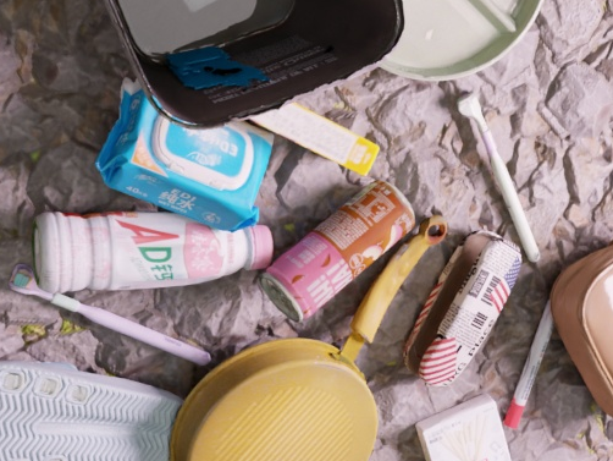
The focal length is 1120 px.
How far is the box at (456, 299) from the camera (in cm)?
109.9
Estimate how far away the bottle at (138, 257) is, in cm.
96.8
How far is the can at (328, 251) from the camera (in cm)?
101.9
